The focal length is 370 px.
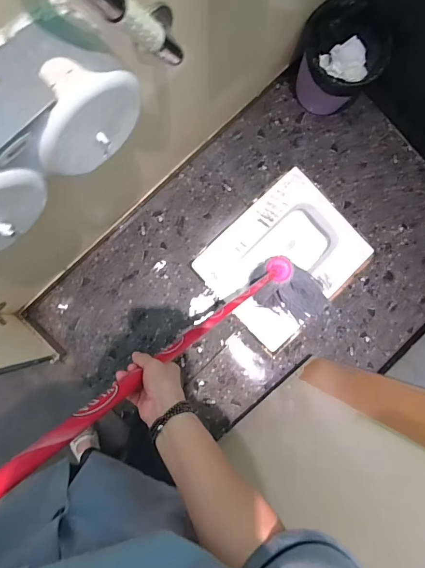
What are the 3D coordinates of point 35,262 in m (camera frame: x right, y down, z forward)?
(-0.475, -0.056, 1.006)

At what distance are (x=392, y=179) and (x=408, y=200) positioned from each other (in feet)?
0.29

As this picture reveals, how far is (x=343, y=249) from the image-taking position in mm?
1240

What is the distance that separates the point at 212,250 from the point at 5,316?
630mm

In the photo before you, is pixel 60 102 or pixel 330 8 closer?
pixel 60 102

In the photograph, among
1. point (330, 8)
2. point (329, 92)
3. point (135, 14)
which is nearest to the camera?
point (135, 14)

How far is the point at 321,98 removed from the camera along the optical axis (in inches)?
47.81

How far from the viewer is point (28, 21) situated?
45.4 cm

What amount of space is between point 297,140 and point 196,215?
1.386 feet

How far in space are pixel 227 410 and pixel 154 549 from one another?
0.91 metres

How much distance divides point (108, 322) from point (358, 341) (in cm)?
82.4

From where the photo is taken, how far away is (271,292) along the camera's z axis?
1.19 meters

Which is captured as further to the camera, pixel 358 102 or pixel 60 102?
pixel 358 102

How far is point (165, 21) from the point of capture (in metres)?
0.62

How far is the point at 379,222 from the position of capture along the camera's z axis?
1.24m

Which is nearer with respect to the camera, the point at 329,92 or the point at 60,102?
the point at 60,102

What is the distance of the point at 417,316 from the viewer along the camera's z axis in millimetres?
1212

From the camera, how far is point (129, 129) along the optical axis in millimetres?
584

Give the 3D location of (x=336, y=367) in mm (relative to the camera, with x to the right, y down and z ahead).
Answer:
(344, 233, 992)

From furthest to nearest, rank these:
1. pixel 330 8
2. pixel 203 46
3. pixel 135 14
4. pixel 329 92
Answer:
pixel 329 92 → pixel 330 8 → pixel 203 46 → pixel 135 14

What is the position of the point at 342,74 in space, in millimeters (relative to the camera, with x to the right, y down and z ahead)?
(402, -642, 1155)

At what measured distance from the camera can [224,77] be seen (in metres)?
0.96

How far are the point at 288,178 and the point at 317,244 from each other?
254mm
